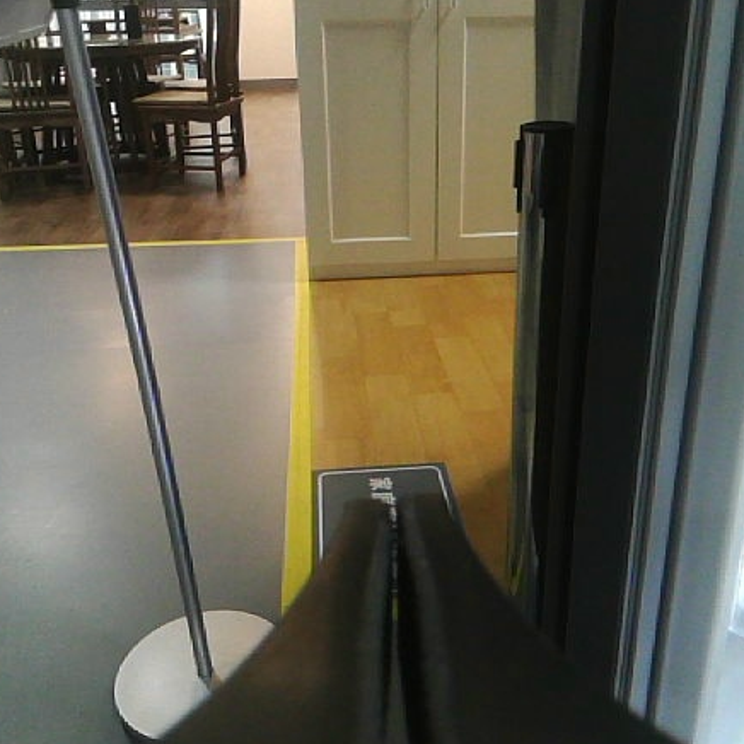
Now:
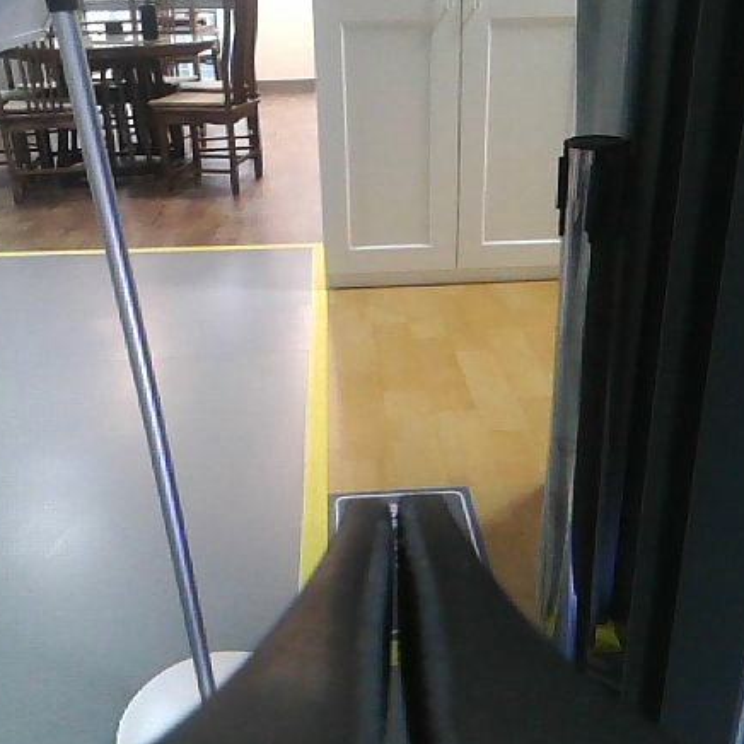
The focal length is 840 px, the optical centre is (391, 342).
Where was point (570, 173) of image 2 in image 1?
[526, 155]
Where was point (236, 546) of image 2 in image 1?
[224, 519]
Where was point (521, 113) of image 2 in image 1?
[496, 109]
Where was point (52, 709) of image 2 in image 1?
[52, 666]
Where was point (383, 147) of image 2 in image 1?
[363, 142]
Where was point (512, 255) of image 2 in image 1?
[489, 246]
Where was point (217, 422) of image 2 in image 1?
[204, 406]
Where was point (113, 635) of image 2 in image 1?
[108, 600]
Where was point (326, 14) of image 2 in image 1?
[307, 13]
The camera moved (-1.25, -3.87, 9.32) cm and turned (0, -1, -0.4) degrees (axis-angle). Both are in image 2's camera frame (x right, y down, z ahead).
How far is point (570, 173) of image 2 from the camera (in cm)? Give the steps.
Same point in image 1: (526, 155)
Lens distortion: small
Corrected for the turn = (526, 155) rotated by (0, 1, 0.4) degrees = (542, 155)
Disparity in x = 542 - 570 = -28 px
Pixels from centre = 542 - 391 = 151 px
Depth = (focal length * move right - pixels from centre * move ahead) / disparity = (840 * (-1.25) - 151 * 9.32) / (-28) = (-1050 - 1407.32) / (-28) = -2457.32 / (-28) = 87.8 cm
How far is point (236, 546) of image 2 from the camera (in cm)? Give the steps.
Same point in image 1: (224, 519)
Lens distortion: small
Corrected for the turn = (224, 519) rotated by (0, 1, 0.4) degrees = (238, 517)
Disparity in y = 517 - 546 = -29 px
Pixels from centre = 517 - 342 = 175 px
Depth = (focal length * move down - pixels from centre * move ahead) / disparity = (840 * (-3.87) - 175 * 9.32) / (-29) = (-3250.8 - 1631) / (-29) = -4881.8 / (-29) = 168.3 cm
